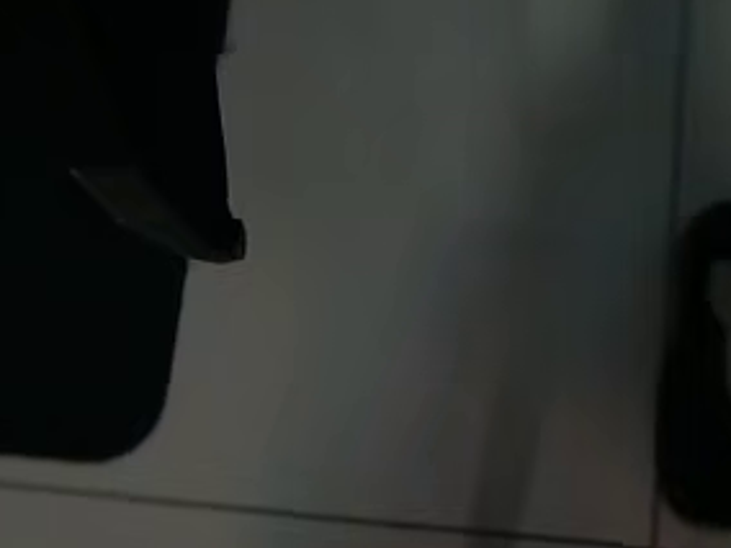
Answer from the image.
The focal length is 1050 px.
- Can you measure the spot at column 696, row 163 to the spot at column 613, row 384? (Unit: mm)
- Somewhere around 134 mm.
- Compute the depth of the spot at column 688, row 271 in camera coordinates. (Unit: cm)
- It's roughly 57.2 cm from the lens.
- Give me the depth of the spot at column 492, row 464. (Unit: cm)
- 56.7 cm from the camera.
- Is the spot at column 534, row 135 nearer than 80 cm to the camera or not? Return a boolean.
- True
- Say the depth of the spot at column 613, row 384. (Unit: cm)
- 56.9 cm.
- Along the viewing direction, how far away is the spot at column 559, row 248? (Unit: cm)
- That's 57.3 cm.
